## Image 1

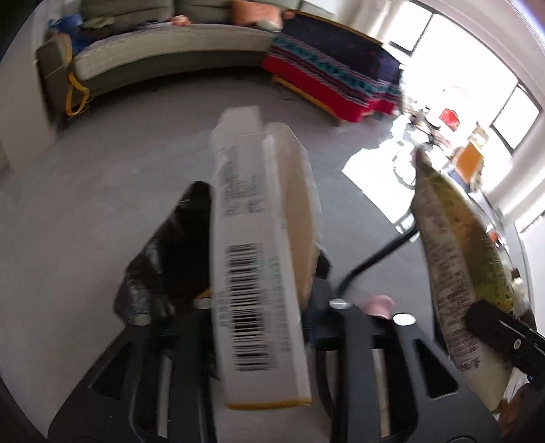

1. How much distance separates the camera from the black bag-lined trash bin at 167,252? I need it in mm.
It's about 400 mm away.
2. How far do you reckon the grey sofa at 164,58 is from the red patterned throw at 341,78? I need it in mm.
About 1074 mm.
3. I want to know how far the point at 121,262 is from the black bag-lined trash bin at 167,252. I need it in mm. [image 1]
Estimated: 220 mm.
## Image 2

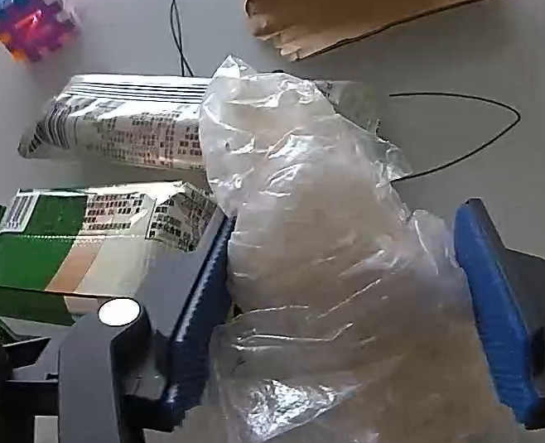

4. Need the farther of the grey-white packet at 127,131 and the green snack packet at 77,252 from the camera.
The grey-white packet, I'd say.
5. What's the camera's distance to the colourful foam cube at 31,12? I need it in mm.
About 219 mm.
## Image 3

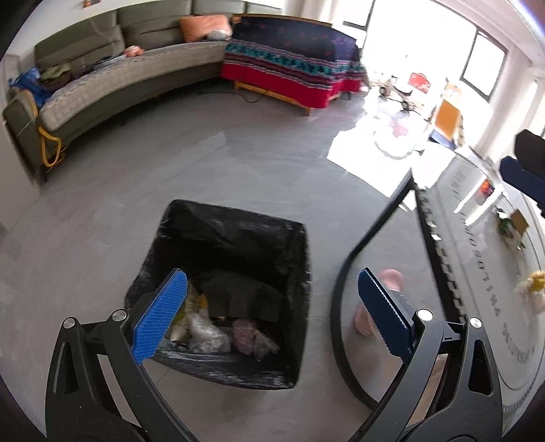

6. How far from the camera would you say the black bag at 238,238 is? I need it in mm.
The depth is 446 mm.
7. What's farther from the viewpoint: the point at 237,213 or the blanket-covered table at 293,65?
The blanket-covered table at 293,65, I'd say.
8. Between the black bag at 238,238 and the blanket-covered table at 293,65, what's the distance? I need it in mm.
1196 mm
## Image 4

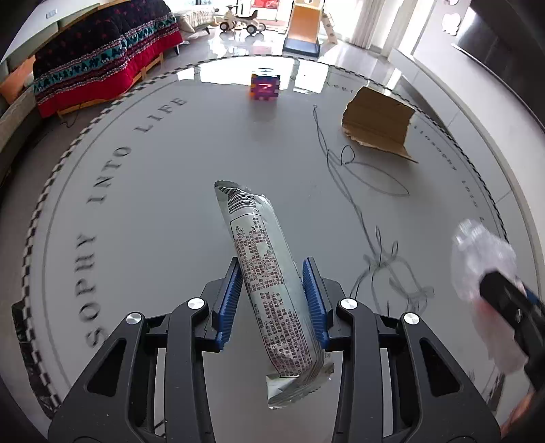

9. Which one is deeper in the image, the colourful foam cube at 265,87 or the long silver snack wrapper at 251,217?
The colourful foam cube sits farther back.
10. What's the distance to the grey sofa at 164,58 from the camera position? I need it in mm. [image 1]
814 mm or so.
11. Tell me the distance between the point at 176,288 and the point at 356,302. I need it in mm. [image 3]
My estimate is 608 mm.
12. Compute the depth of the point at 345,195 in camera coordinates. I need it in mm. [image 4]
195 mm or so.
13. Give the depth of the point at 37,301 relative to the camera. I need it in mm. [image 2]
About 128 mm from the camera.
